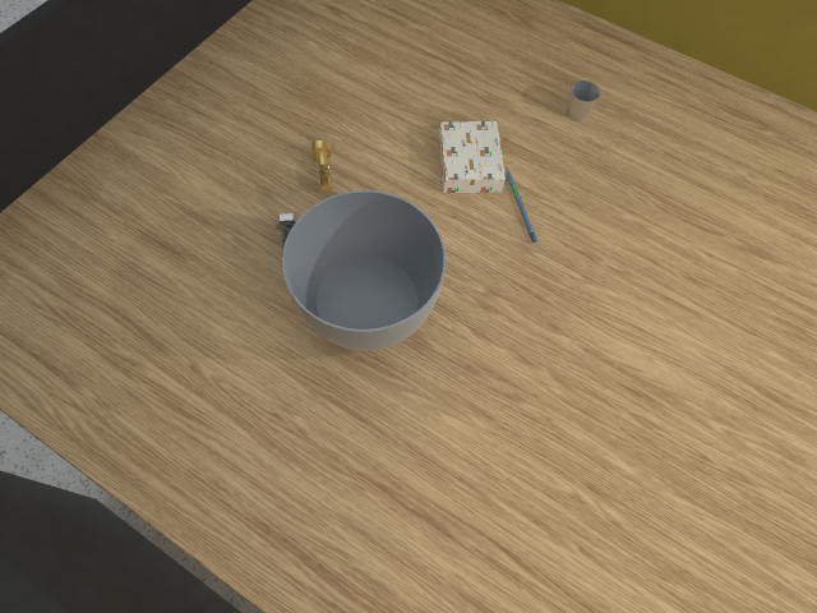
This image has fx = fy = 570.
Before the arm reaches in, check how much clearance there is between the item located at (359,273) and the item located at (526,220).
16.9 cm
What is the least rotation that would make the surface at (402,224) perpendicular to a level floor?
7°
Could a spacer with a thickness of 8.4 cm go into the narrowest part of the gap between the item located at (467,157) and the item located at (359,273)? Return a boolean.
true
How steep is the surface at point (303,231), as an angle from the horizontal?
87°
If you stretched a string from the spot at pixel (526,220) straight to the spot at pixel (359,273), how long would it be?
25.6 cm
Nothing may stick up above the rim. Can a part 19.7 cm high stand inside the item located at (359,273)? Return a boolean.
false
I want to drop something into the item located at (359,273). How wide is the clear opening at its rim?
18.5 cm
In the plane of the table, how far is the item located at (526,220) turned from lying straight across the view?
77°
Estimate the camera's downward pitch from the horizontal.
64°
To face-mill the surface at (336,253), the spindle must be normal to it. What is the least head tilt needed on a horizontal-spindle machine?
25°
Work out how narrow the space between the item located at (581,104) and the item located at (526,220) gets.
15.2 cm
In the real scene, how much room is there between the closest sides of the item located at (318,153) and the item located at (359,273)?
10.0 cm
